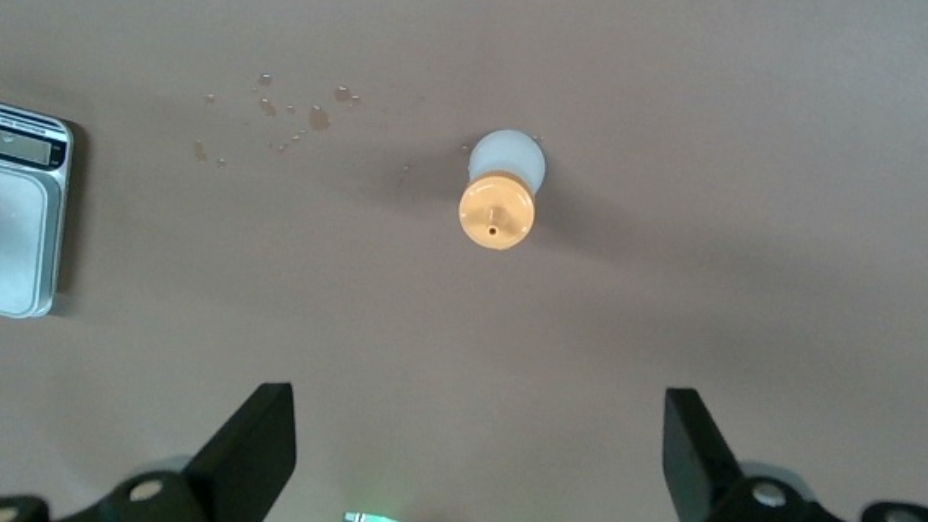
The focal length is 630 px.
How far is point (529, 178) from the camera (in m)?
0.509
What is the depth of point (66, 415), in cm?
66.5
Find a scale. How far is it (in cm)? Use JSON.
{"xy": [35, 139], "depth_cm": 58.2}
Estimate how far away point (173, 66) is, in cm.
58.6
